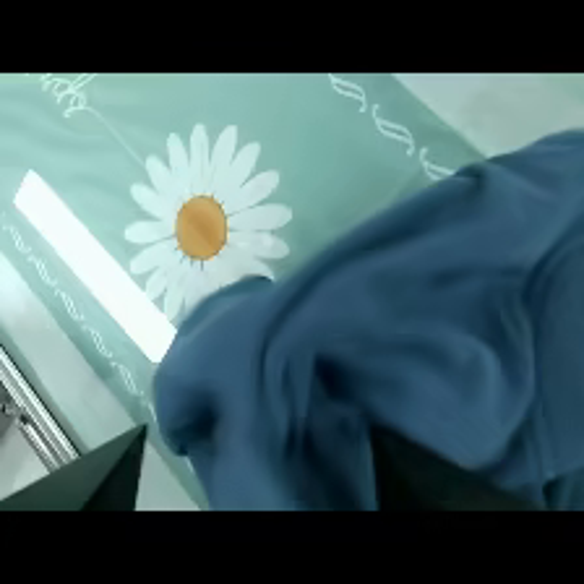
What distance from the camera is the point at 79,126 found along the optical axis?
0.428 metres

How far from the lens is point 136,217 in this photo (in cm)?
40.9

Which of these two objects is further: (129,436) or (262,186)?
(262,186)

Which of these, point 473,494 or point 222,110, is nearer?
point 473,494

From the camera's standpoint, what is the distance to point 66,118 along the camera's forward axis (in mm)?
434

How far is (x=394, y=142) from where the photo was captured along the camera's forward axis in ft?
1.027

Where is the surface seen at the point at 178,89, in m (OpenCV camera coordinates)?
(-0.048, -0.149, 0.379)

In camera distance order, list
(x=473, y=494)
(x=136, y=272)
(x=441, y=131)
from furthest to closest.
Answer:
(x=136, y=272) > (x=441, y=131) > (x=473, y=494)

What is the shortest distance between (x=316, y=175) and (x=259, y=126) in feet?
0.160

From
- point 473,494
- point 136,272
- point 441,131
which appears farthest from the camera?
point 136,272

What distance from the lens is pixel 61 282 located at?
45.3cm

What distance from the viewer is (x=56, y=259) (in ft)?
1.484

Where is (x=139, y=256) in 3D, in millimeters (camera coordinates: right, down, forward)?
(-78, -47, 411)

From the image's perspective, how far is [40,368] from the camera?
0.474m

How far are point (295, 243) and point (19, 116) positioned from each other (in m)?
0.257

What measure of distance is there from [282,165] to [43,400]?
0.273m

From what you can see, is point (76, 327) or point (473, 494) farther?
point (76, 327)

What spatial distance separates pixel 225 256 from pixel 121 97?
13.6cm

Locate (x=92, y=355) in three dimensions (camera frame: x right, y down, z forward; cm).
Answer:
(-12.0, 2.3, 44.4)

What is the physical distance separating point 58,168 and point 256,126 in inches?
6.70

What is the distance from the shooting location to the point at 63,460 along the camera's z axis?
18.55 inches

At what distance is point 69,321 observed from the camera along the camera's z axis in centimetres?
45.2

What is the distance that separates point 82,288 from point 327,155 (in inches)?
8.30
